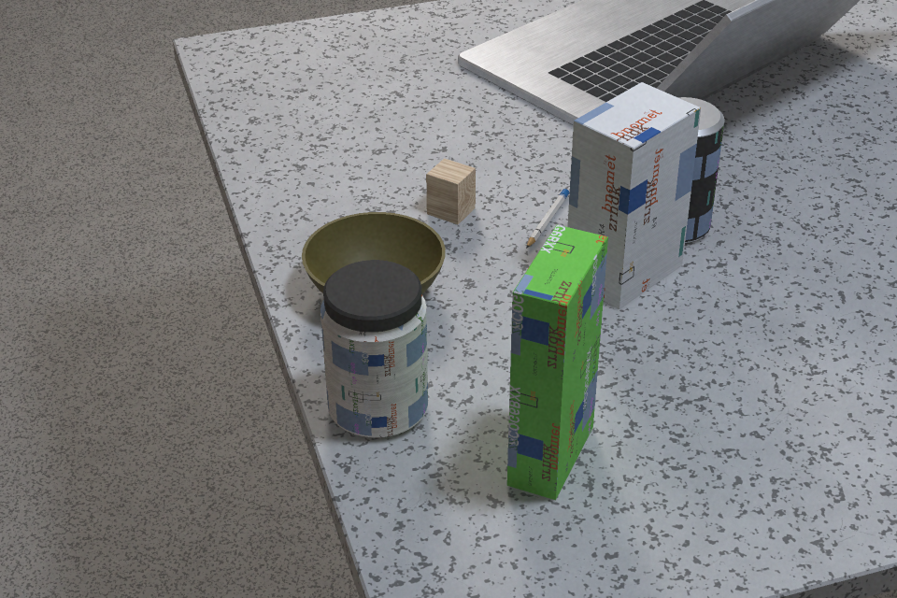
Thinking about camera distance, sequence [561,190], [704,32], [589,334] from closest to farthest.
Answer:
1. [589,334]
2. [561,190]
3. [704,32]

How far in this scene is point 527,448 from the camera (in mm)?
1024

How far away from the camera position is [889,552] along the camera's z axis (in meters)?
1.002

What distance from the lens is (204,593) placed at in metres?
1.862

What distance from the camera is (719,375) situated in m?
1.156

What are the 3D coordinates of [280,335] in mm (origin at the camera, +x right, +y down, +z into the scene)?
(-143, 31, 1199)

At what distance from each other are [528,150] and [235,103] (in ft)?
1.068

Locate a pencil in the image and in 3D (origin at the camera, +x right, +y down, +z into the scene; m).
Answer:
[548,217], at (0.094, -0.077, 1.325)

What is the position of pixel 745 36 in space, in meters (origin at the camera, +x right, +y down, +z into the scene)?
(0.285, -0.252, 1.349)

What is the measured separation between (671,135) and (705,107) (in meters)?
0.116

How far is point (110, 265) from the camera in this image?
244.2 centimetres

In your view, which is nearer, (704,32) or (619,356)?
(619,356)

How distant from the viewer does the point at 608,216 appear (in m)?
1.180

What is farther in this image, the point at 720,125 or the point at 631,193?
the point at 720,125

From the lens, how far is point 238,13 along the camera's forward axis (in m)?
3.206

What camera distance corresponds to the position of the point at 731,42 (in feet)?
4.369

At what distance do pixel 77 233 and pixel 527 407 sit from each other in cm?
169.4

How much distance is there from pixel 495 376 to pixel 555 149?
0.358 m
